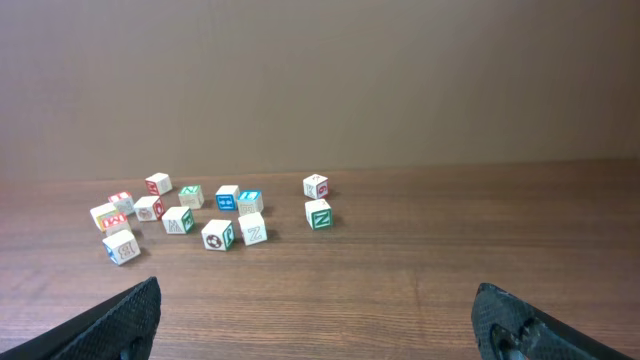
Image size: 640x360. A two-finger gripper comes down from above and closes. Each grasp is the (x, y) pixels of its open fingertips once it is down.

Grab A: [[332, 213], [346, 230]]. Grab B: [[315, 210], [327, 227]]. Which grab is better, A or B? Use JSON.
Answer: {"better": "B", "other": "finger_hits_object"}

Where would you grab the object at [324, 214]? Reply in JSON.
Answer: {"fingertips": [[300, 223], [335, 214]]}

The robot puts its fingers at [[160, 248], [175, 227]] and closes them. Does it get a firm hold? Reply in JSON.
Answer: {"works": false, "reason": "finger_hits_object"}

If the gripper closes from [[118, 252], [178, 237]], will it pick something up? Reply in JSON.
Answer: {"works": false, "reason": "misses"}

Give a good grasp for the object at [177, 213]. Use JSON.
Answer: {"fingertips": [[152, 232], [207, 220]]}

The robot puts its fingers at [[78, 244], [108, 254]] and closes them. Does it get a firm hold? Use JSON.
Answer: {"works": false, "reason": "finger_hits_object"}

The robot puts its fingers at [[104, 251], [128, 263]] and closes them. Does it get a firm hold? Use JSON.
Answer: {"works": true}

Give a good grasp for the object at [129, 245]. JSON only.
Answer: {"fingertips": [[99, 255], [150, 247]]}

